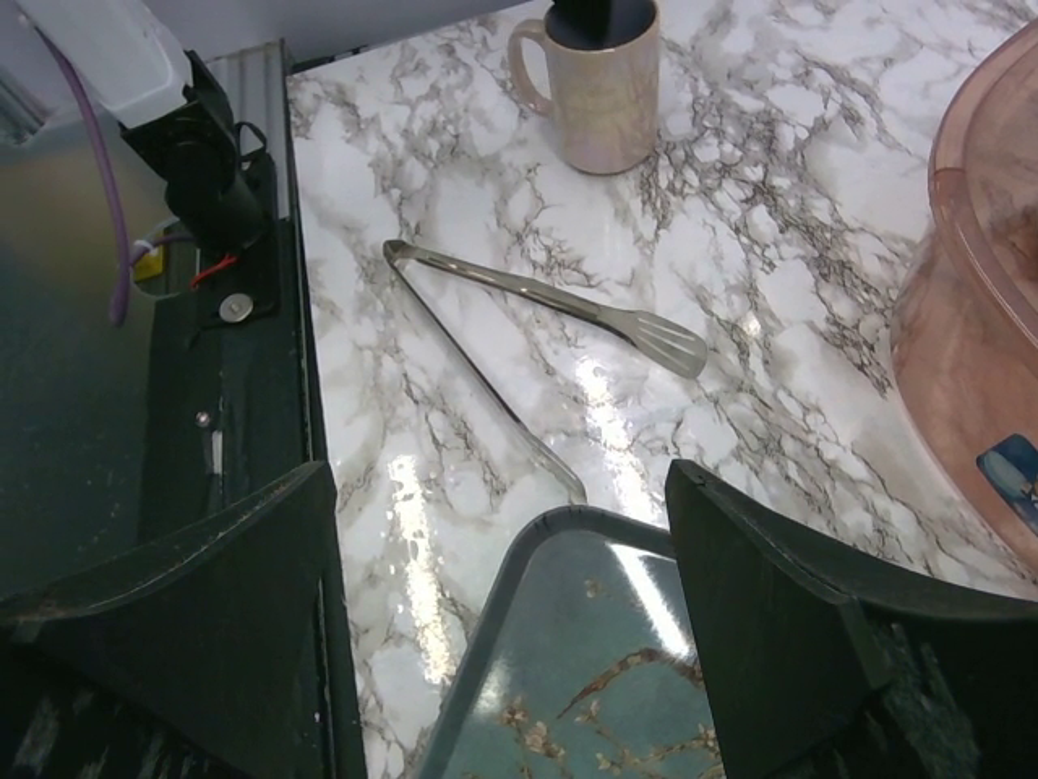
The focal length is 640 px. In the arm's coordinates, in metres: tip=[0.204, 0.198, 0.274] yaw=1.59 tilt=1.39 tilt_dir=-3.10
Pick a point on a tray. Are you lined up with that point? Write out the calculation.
Tray: at (578, 682)
Spot straight below the gripper: (570, 643)
Offset right in the picture ≈ 0.004 m
Offset up in the picture ≈ -0.021 m
Picture right, in the arm's axes = (cos(yaw), sin(yaw)) = (cos(1.59), sin(1.59)) = (-0.019, 1.000)
Picture up, in the arm's axes = (-sin(yaw), cos(yaw)) = (-1.000, -0.019)
Move = offset right × picture right + offset up × picture up = 0.004 × (-0.019, 1.000) + (-0.021) × (-1.000, -0.019) = (0.021, 0.004) m
Goal = tip + move = (0.204, 0.198) + (0.021, 0.004) = (0.225, 0.202) m
Distance to move = √(0.021² + 0.004²) = 0.021 m
Lined up (within 0.02 m)? 0.021 ≥ 0.02, so no
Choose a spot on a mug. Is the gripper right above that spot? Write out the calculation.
Mug: at (604, 104)
Spot straight below the gripper: (570, 643)
Offset right in the picture ≈ 0.049 m
Offset up in the picture ≈ 0.378 m
Picture right, in the arm's axes = (cos(yaw), sin(yaw)) = (cos(1.59), sin(1.59)) = (-0.019, 1.000)
Picture up, in the arm's axes = (-sin(yaw), cos(yaw)) = (-1.000, -0.019)
Move = offset right × picture right + offset up × picture up = 0.049 × (-0.019, 1.000) + 0.378 × (-1.000, -0.019) = (-0.379, 0.042) m
Goal = tip + move = (0.204, 0.198) + (-0.379, 0.042) = (-0.175, 0.240) m
Distance to move = √((-0.379)² + 0.042²) = 0.381 m
Lined up (within 0.02 m)? 0.381 ≥ 0.02, so no
